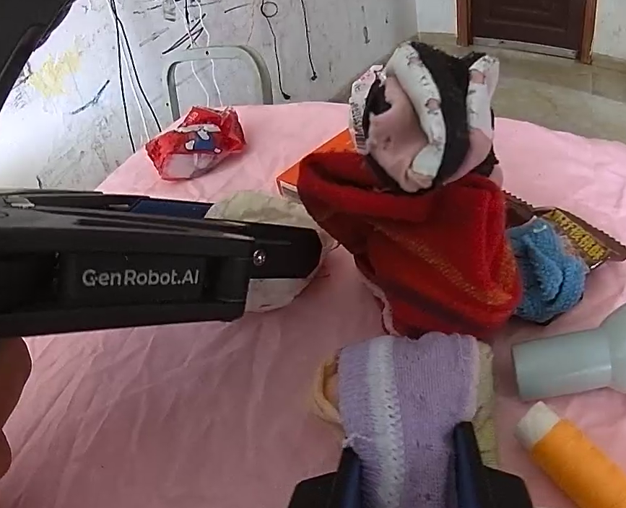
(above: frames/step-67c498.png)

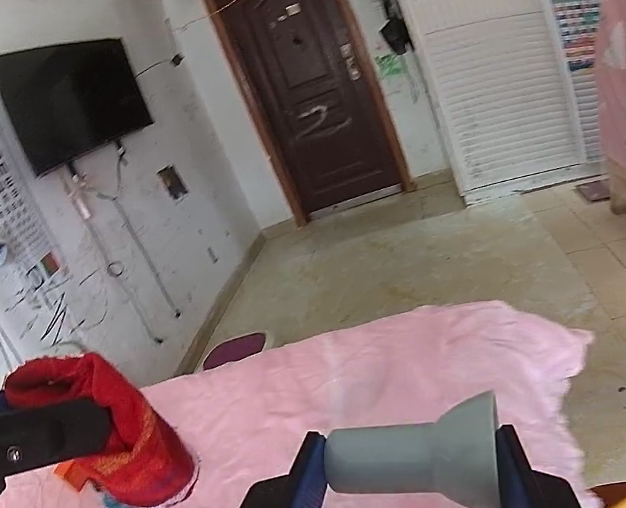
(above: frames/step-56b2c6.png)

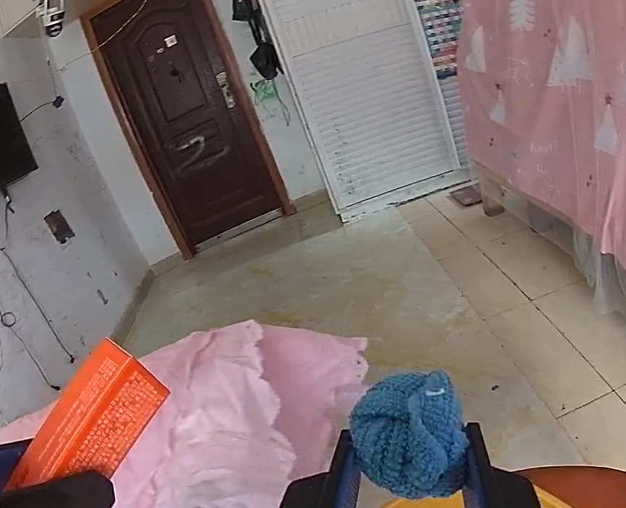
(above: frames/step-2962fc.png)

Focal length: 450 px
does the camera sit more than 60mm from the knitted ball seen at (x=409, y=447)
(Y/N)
Y
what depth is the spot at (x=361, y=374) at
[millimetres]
399mm
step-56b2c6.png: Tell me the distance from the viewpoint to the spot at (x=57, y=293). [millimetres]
1422mm
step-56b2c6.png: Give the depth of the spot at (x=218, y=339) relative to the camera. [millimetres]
2203mm
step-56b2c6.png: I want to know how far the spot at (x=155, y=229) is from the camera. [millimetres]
2120mm
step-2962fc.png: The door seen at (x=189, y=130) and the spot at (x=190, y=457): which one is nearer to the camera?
the spot at (x=190, y=457)
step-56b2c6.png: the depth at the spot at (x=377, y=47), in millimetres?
2669mm
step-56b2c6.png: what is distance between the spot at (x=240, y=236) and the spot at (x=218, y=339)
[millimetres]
971mm
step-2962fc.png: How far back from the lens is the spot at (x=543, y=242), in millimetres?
1644mm
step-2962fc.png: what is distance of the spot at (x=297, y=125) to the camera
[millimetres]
2929mm
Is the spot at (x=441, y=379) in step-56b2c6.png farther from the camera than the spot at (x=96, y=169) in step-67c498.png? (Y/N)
N
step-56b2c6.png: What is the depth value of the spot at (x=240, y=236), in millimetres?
3007mm
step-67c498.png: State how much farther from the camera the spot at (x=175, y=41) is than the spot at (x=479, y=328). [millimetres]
1057mm
